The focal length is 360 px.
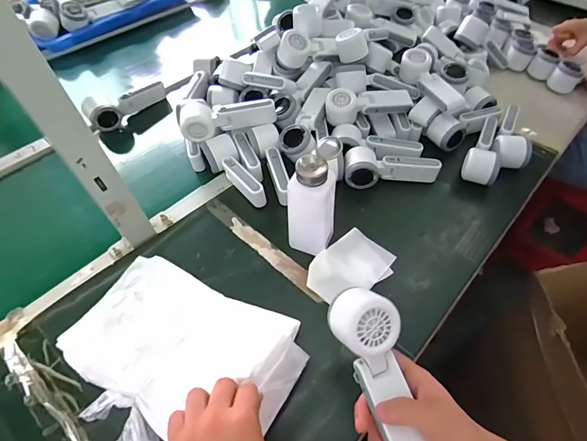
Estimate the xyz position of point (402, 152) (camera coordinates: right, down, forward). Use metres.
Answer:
(0.202, -0.127, 0.650)

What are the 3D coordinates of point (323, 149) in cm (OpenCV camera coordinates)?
(3.9, -9.0, 45.7)

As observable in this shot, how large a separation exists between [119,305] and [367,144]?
463 mm

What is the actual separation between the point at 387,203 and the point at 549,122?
475mm

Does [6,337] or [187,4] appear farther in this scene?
[187,4]

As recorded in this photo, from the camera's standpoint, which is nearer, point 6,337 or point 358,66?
point 6,337

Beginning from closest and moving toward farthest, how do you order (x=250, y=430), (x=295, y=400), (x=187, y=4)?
(x=250, y=430)
(x=295, y=400)
(x=187, y=4)

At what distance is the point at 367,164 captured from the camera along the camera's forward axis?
1.979ft

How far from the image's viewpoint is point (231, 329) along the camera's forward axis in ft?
1.47

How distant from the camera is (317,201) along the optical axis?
18.51 inches

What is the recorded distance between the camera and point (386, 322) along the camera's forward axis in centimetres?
33.7

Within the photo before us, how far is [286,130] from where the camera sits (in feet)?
2.14

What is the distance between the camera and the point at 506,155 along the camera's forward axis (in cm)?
62.9

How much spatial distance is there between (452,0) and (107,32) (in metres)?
0.94

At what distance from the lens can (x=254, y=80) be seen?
71.1cm

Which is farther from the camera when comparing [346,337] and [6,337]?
[6,337]

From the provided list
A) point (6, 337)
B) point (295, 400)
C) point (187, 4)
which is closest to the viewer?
point (295, 400)

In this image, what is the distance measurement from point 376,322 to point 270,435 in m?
0.20

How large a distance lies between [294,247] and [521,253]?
1000 millimetres

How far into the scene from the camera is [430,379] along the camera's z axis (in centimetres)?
34.8

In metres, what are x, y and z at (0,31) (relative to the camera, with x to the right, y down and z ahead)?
(-0.247, -0.161, 0.328)

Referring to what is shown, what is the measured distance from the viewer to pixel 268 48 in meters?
0.73

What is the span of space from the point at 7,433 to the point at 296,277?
37.5 centimetres
